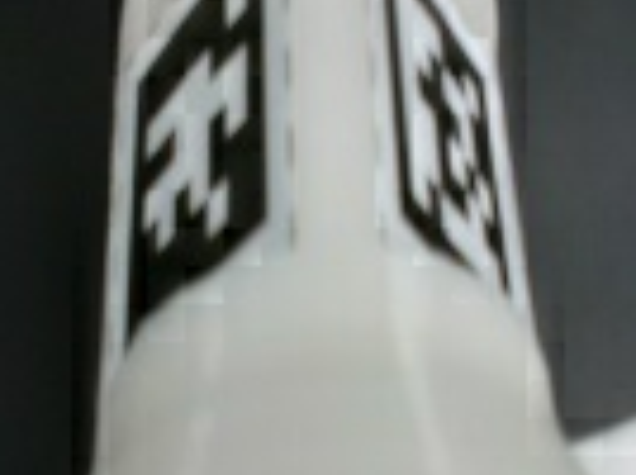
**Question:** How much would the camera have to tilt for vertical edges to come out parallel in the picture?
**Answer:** 71 deg

